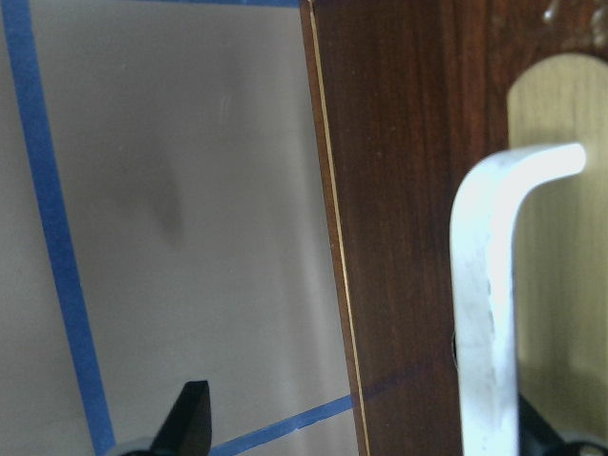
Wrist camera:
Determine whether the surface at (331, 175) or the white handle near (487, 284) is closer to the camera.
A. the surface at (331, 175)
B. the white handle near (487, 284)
B.

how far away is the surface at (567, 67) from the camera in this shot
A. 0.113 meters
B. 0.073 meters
A.

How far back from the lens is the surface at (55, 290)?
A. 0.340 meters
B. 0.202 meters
B.

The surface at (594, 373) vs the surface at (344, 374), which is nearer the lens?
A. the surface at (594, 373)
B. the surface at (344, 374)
A.

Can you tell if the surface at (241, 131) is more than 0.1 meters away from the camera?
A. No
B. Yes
B.

